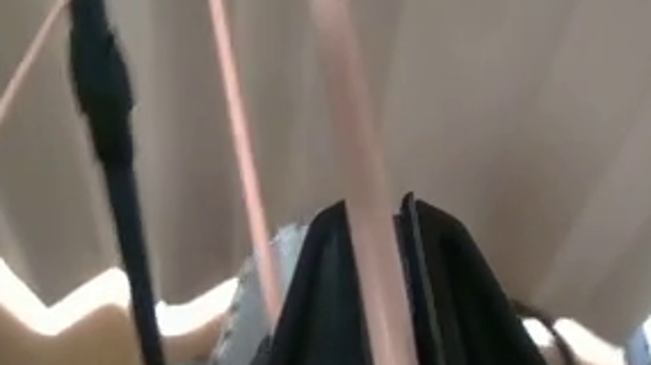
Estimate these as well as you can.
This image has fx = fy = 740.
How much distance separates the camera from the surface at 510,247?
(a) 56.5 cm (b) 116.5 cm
b
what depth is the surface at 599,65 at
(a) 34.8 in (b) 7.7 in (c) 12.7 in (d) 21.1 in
a
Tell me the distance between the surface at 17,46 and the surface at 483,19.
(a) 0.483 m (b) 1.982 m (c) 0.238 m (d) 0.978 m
a
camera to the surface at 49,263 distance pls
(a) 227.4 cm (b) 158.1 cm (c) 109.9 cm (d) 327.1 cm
c
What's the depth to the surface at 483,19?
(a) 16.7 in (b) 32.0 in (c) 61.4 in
b
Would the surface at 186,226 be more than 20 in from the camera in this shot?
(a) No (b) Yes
b
